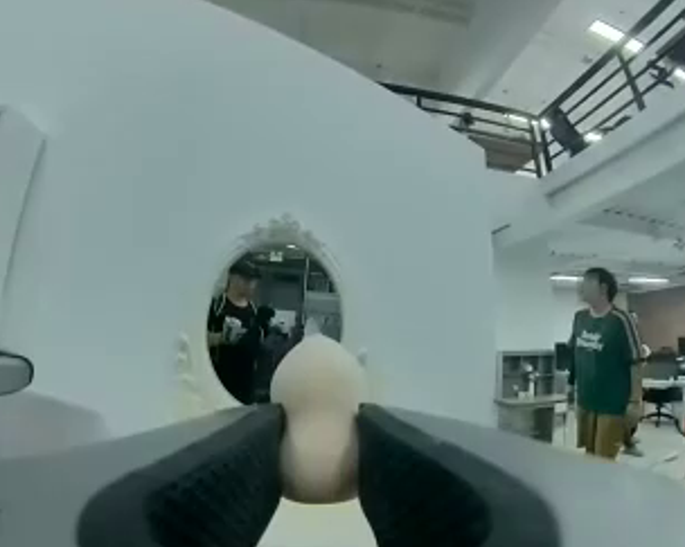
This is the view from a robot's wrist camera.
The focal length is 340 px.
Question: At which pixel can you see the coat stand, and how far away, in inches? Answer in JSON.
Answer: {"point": null, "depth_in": null}

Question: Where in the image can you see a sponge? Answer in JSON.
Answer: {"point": [318, 408]}

